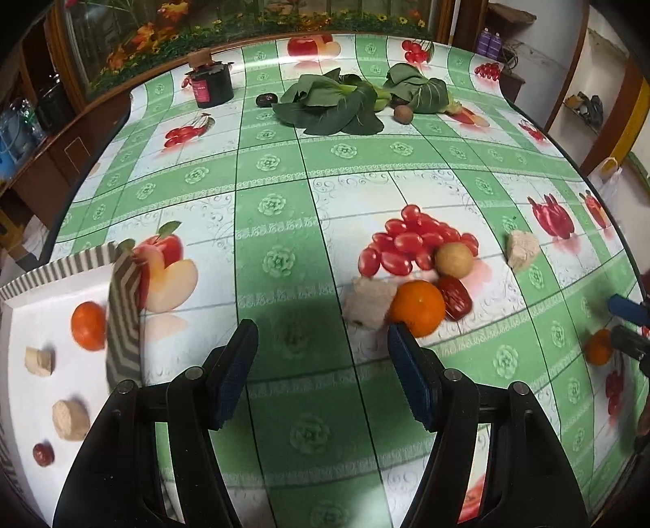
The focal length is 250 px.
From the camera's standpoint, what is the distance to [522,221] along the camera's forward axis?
17.6cm

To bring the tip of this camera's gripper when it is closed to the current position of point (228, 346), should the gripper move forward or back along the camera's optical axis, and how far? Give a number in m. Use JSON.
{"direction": "back", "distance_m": 0.038}

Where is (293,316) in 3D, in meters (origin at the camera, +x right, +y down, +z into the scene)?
(-0.016, 0.028, 0.136)

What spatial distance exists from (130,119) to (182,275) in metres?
0.402

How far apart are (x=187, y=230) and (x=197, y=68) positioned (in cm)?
26.1

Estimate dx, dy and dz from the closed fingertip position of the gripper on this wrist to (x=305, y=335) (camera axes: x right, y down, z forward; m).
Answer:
(-0.009, 0.003, 0.000)

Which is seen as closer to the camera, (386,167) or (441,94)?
(386,167)

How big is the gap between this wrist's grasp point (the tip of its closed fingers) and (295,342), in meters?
0.015

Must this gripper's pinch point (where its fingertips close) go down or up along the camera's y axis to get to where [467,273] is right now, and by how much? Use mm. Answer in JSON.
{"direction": "up", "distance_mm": 30}

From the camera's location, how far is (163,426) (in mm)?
100

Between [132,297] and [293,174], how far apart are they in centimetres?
15.1

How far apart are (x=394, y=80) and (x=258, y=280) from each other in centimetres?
29.8

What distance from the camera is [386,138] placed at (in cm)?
22.4

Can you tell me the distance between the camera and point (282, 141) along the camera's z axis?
219 mm

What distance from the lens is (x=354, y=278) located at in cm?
14.7

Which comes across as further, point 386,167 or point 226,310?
point 386,167

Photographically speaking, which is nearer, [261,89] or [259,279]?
[259,279]

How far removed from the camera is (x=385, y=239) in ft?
0.526

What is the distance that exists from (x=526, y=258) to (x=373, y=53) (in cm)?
42.0

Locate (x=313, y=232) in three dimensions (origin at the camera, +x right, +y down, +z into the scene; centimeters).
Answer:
(-0.6, -2.2, 16.3)

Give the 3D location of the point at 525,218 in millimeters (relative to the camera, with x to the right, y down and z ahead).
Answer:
(195, -45, 179)

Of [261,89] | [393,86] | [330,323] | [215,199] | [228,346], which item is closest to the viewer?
[228,346]

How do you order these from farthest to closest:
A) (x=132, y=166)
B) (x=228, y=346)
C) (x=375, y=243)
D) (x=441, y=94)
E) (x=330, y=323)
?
(x=441, y=94)
(x=132, y=166)
(x=375, y=243)
(x=330, y=323)
(x=228, y=346)

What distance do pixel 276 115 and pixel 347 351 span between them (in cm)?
23.5

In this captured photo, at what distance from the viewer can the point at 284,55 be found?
310mm

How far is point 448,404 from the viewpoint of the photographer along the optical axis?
0.063 m

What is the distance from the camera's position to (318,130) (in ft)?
0.729
